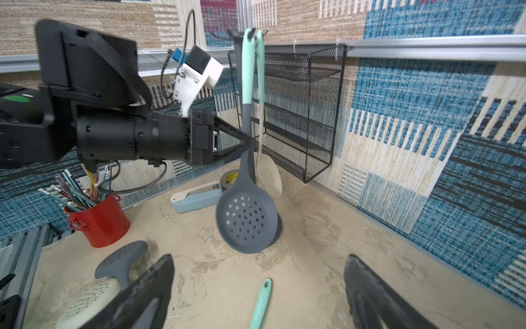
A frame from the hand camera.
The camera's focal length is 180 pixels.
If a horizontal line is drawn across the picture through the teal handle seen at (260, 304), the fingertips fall above it.
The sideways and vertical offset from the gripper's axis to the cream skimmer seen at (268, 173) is 0.016 meters to the right and 0.113 meters down.
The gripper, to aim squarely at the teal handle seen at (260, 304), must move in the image down.
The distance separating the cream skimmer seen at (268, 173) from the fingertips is 0.312 meters.
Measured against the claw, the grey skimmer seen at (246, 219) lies left.
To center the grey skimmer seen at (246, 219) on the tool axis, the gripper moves 0.027 meters to the left and 0.144 meters down.
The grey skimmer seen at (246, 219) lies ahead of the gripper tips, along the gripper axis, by 0.191 meters.
